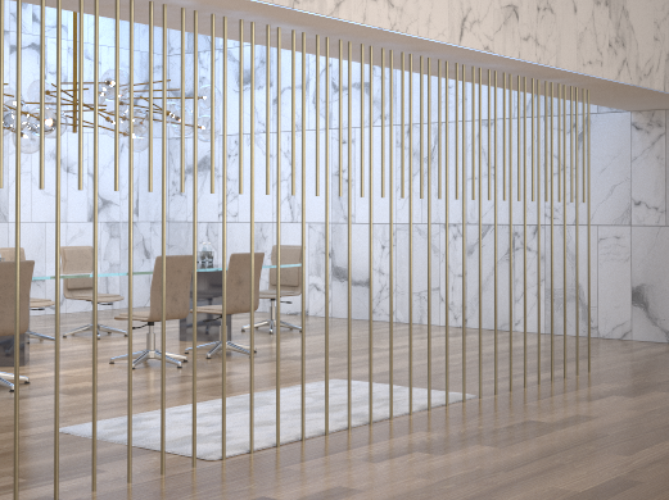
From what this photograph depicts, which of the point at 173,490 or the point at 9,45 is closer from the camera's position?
the point at 173,490

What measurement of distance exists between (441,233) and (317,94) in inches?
293

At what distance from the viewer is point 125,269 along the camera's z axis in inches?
414

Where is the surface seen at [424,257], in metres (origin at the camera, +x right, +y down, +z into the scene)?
(1.10, 0.08, 14.35)

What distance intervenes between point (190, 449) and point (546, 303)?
25.2 feet

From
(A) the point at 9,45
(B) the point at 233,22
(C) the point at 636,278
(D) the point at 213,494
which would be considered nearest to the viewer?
(D) the point at 213,494

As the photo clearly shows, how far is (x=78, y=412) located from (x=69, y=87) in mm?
8483

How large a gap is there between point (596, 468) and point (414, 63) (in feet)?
11.6

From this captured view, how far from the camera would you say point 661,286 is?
12660 millimetres

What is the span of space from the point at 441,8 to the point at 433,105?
21.9 feet

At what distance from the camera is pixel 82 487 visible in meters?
5.58

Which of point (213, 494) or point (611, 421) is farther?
point (611, 421)

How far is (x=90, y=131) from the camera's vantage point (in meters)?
15.6

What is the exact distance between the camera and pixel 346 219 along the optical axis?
15025mm

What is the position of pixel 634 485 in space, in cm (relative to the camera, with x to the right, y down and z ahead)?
(149, 117, 597)

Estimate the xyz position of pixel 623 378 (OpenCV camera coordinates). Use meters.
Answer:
(2.38, 1.06, 9.83)

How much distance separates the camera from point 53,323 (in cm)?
1384

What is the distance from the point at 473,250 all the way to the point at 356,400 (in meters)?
5.92

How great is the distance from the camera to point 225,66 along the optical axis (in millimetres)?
6225

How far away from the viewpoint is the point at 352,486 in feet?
18.9

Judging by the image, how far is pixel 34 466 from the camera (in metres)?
6.02

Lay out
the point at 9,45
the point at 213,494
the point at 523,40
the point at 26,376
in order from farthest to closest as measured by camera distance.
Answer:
1. the point at 9,45
2. the point at 26,376
3. the point at 523,40
4. the point at 213,494

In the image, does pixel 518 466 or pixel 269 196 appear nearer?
pixel 518 466
